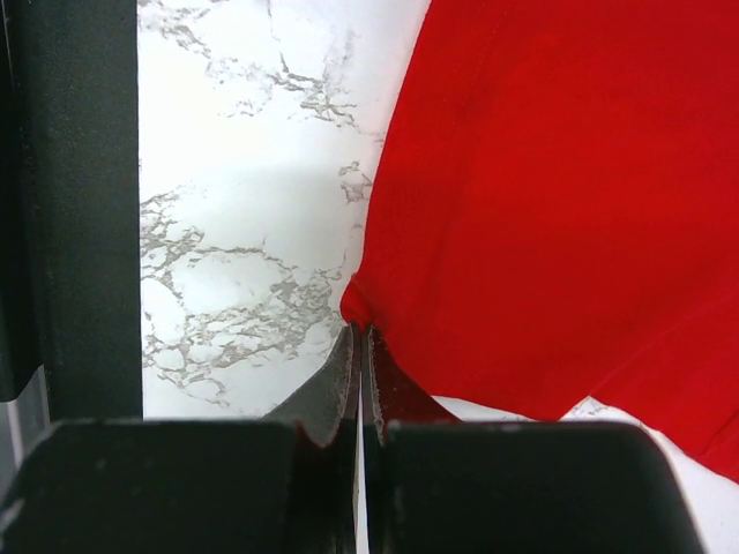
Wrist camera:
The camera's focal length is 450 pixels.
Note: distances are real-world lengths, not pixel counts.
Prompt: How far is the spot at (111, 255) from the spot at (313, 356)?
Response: 7.1 cm

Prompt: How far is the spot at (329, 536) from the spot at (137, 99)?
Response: 11.1 cm

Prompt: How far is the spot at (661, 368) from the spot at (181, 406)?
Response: 18.8 cm

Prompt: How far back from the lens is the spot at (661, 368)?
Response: 18.4 cm

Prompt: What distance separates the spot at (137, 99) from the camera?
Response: 11.5 cm

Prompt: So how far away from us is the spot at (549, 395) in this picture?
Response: 17.9 cm

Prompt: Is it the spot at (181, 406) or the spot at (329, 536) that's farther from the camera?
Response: the spot at (181, 406)

